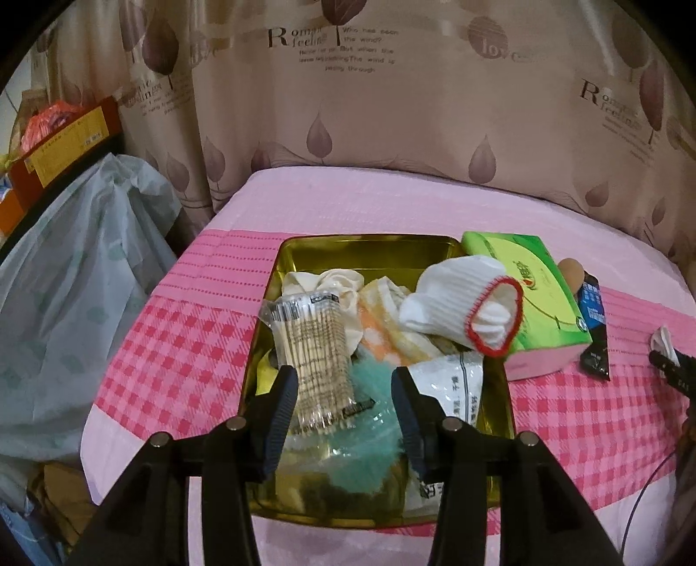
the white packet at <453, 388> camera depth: 150 millimetres.
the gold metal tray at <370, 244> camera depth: 258 millimetres.
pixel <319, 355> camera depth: 164 millimetres.
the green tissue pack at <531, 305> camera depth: 167 millimetres.
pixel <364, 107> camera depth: 358 millimetres.
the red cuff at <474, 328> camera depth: 138 millimetres.
